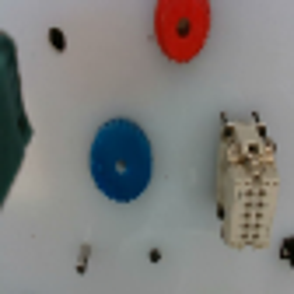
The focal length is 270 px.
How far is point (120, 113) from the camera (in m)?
0.293
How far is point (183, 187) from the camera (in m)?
0.324
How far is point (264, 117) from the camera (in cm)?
30.2
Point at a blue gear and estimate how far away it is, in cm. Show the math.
Location: (120, 159)
Opposite edges: (120, 120), (120, 197)
Span in the image = 197 - 120 = 77 px
Physical span ≈ 9.2 cm
Distance from the camera = focal length × physical span / span in the image = 270 × 9.2 / 77 = 32.3 cm
